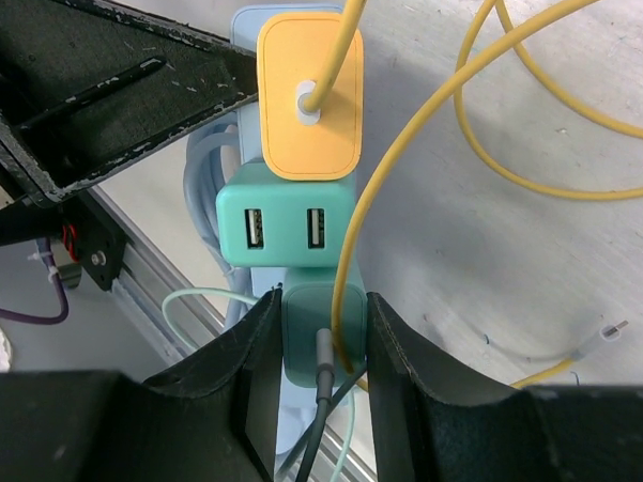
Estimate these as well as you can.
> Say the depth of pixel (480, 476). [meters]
0.029
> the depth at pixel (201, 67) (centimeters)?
14.0
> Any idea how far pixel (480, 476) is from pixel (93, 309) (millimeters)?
472
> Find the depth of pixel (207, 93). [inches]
5.6
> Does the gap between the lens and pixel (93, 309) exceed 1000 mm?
No.
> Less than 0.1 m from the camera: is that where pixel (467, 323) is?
No.
